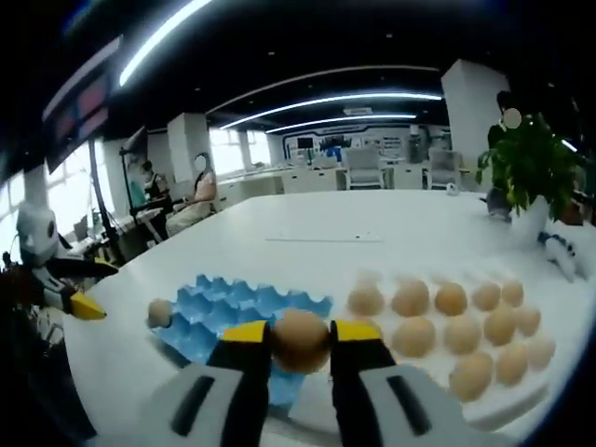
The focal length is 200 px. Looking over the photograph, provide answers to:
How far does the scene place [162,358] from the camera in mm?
166

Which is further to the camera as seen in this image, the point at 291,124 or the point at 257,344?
the point at 291,124

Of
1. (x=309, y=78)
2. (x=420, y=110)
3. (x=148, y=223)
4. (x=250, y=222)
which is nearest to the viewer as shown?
(x=250, y=222)

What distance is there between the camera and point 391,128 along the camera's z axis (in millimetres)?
5270

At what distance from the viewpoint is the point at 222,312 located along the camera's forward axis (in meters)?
0.22

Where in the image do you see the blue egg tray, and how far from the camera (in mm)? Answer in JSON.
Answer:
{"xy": [209, 321], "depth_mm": 203}

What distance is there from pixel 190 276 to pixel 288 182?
8.184 ft

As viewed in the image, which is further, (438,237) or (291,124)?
(291,124)

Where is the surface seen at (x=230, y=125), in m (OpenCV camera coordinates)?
(-2.061, -3.106, 4.902)

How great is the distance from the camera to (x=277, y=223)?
2.063 ft

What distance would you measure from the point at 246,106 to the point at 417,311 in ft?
17.88

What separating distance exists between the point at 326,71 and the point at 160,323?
4129mm

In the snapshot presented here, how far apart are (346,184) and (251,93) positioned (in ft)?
9.84

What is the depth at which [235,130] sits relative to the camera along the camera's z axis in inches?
210.83

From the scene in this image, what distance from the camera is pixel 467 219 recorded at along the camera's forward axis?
43.1cm

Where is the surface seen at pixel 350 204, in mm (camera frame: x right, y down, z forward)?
(190, -99, 722)

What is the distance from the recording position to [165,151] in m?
3.86

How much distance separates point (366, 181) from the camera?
2.34 m
